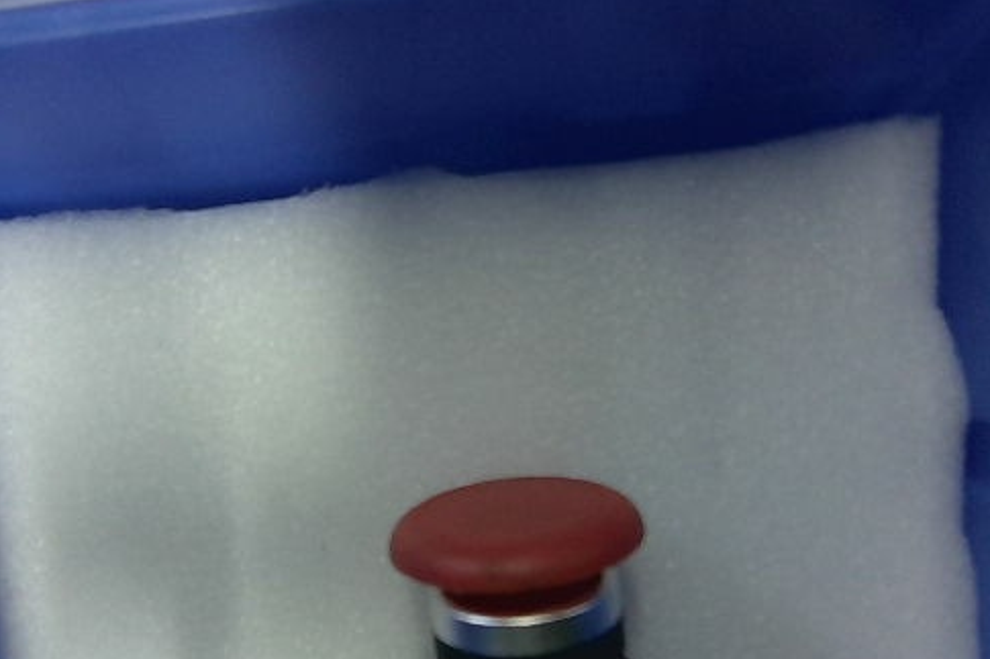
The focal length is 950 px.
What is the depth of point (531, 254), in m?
0.159
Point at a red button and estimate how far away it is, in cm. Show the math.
Pixel: (525, 543)
Edge pixels: (392, 545), (637, 545)
Size in pixels = 637 - 392 = 245 px
Physical size ≈ 3.6 cm
Depth = focal length · physical size / size in pixels = 950 · 3.6 / 245 = 14.0 cm
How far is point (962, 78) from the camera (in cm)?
14.6
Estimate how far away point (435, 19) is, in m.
0.129
